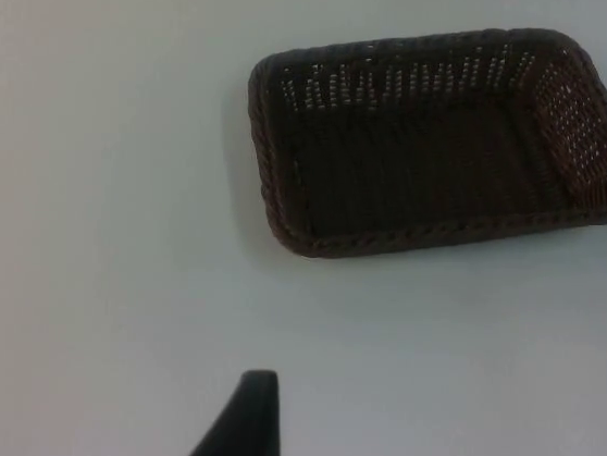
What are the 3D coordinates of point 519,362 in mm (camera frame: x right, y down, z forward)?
(163, 102, 510)

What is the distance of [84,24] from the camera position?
0.66 meters

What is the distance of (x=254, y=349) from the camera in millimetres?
502

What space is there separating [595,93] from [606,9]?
20.7cm

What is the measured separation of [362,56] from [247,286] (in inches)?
8.58

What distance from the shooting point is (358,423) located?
48.0cm

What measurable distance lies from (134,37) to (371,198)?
0.29 meters

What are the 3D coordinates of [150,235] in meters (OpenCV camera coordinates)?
(-0.125, 0.006, 0.545)

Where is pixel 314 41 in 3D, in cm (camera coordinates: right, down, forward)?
(1.1, -18.5, 66.5)

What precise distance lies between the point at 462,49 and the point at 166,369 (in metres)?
0.36

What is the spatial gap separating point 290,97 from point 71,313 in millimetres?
256

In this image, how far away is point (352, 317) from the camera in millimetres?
520

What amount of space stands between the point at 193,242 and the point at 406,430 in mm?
221

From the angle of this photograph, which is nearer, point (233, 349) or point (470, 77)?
point (233, 349)

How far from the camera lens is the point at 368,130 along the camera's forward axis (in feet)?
1.98

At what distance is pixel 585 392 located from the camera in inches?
19.76

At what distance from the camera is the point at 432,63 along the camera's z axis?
585 millimetres

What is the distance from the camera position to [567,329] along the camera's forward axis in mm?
526

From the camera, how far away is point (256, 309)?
1.700 feet

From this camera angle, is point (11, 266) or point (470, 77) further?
point (470, 77)
